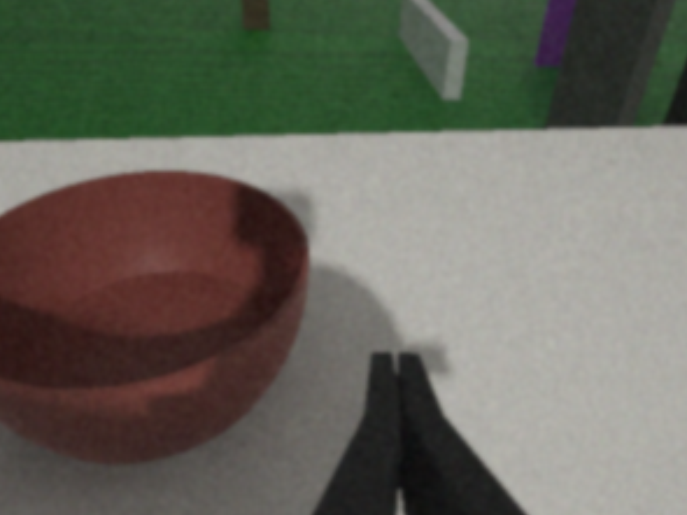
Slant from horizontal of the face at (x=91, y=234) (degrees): 77
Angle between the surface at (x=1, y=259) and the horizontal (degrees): 83
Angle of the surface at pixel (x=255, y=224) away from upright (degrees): 8
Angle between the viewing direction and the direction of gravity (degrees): 53
